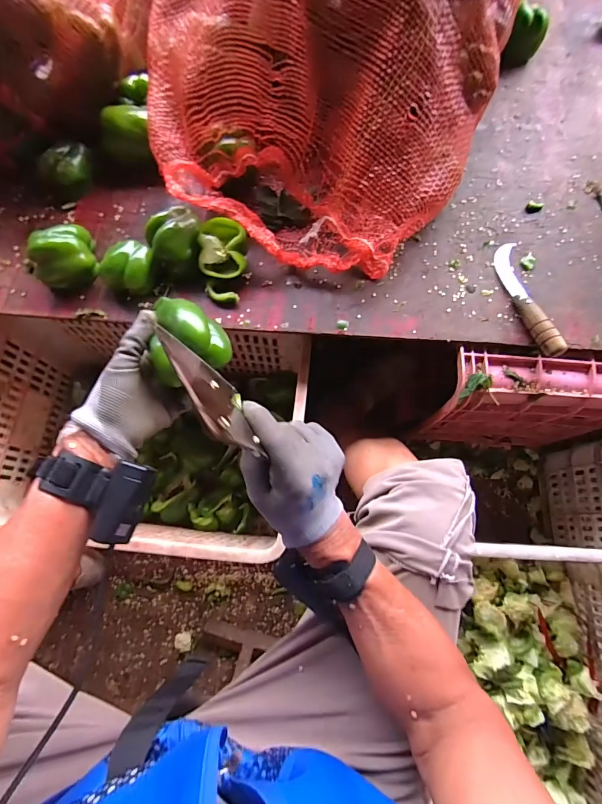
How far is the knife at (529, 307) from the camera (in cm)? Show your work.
Edges: (499, 246), (556, 356)
Real span parallel to the image plane ≈ 16.9 cm
Span in pixels = sqrt((556 - 499)^2 + (356 - 246)^2) = 124 px
Focal length ≈ 380 px
Depth = focal length * real span / span in pixels = 380 * 16.9 / 124 = 51.8 cm
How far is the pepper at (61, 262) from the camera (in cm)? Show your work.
Edges: (26, 258), (97, 259)
Real span parallel to the image plane ≈ 9.9 cm
Span in pixels = sqrt((97 - 26)^2 + (259 - 258)^2) = 71 px
Depth = focal length * real span / span in pixels = 380 * 9.9 / 71 = 53.0 cm
